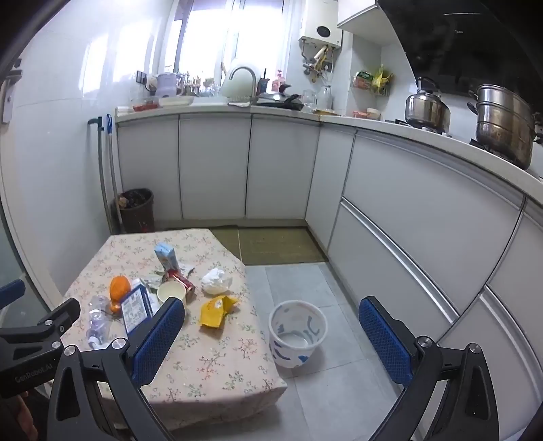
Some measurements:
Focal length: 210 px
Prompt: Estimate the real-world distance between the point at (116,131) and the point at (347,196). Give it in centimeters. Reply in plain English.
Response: Approximately 128.5 centimetres.

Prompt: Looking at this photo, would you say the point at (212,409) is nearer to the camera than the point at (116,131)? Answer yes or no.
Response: Yes.

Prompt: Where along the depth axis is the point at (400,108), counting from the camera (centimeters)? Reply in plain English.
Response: Depth: 101.4 centimetres.

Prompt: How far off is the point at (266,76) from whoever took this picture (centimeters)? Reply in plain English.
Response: Approximately 132.4 centimetres.

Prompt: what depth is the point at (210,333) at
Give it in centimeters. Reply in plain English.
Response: The depth is 44.3 centimetres.

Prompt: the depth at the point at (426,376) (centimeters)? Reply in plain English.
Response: Maybe 4.6 centimetres.

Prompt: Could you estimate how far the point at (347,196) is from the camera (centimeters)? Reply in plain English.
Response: About 87.4 centimetres from the camera.

